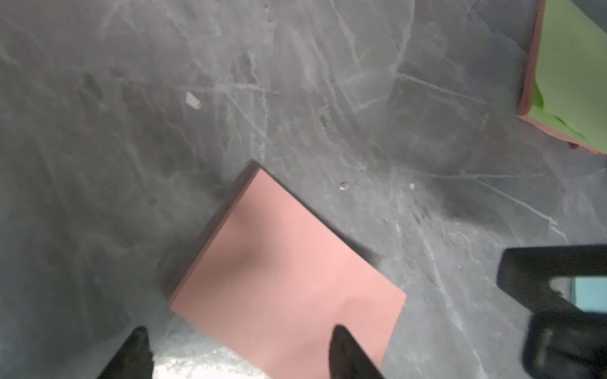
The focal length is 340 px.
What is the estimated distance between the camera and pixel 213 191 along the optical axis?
0.362 ft

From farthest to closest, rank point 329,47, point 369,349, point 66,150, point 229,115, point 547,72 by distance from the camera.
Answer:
point 547,72, point 369,349, point 329,47, point 229,115, point 66,150

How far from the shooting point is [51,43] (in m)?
0.079

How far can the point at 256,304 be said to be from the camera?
12.3 centimetres

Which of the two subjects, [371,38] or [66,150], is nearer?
[66,150]

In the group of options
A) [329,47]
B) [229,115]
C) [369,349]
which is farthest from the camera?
[369,349]

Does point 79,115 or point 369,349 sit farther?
point 369,349

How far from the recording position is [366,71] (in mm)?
143

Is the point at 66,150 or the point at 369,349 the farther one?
the point at 369,349

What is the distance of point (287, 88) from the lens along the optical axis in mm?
123

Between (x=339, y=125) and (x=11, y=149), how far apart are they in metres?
0.110

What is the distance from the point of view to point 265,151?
0.120 m

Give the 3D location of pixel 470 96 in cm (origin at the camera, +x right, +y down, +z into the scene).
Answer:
(8.2, -4.5, 18.3)

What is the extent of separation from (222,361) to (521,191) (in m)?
0.184

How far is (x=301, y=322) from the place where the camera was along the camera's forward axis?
13.6cm

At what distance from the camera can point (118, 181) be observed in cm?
9.3

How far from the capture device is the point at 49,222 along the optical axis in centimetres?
8.4

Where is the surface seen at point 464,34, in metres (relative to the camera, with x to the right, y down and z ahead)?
(0.078, -0.073, 0.176)

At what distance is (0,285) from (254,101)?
89 mm

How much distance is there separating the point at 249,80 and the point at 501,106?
5.86 inches

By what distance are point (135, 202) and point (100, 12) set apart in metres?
0.054

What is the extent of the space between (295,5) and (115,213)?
93mm

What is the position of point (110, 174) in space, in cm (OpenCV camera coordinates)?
(-5.7, -0.4, 9.2)
